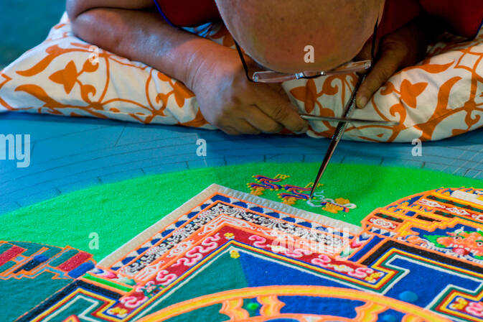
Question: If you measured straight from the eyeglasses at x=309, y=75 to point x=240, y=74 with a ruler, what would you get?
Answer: Around 20 cm

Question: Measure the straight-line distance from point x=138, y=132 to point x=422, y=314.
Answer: Around 53 cm

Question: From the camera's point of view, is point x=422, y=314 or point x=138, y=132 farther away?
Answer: Point x=138, y=132

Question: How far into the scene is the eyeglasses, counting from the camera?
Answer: Around 148 cm

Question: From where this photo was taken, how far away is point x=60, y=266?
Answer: Around 149 cm

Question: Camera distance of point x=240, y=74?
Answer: Around 167 cm

